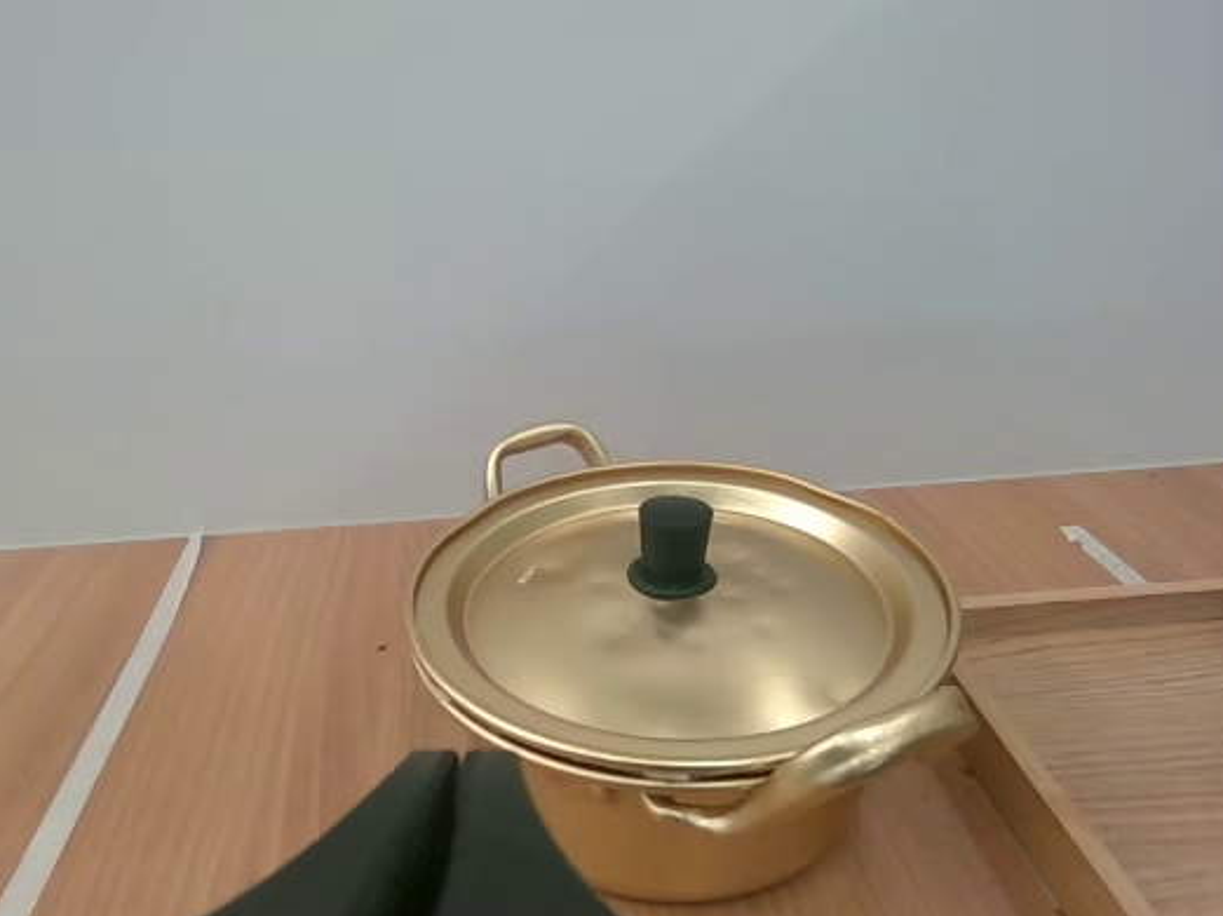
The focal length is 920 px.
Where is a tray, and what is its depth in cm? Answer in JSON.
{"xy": [1132, 752], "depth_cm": 30.9}
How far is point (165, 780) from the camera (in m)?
0.328
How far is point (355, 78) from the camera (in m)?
0.383
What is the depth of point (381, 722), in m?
0.352
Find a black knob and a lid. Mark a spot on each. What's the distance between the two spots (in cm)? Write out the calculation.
Black knob: at (672, 569), depth ≈ 27.6 cm
Lid: at (651, 616), depth ≈ 27.0 cm
Gap in the image plane ≈ 1.5 cm
Depth gap = 27.6 - 27.0 = 0.6 cm
Distance = √(gap in the image plane² + depth gap²) = √(1.5² + 0.6²) = 1.6 cm
